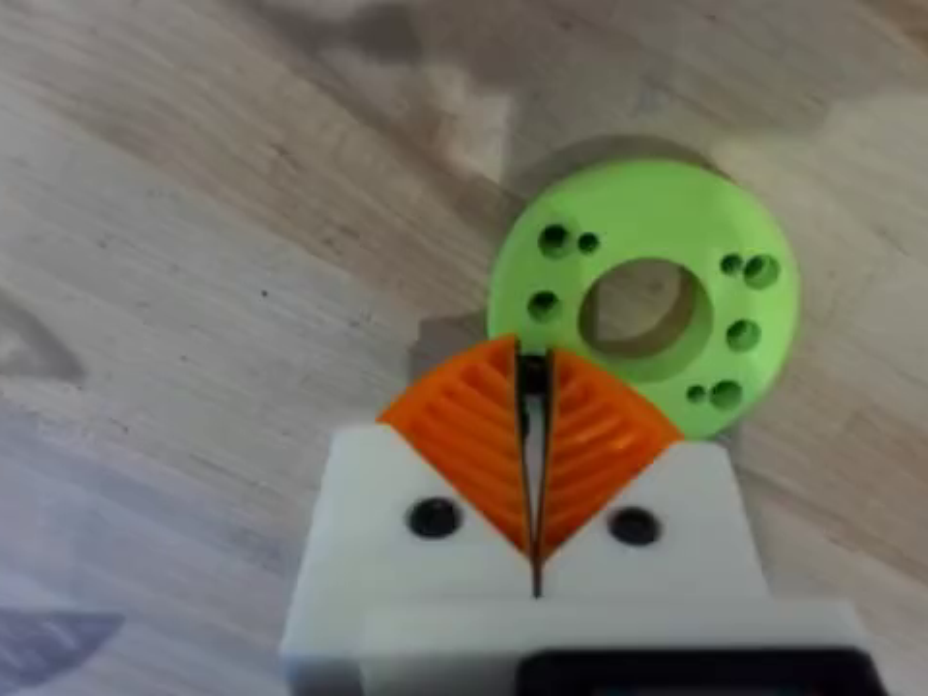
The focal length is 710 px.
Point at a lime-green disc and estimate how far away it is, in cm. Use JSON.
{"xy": [650, 209], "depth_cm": 19.1}
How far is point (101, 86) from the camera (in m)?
0.195
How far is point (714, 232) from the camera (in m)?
0.193
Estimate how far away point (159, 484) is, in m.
0.234
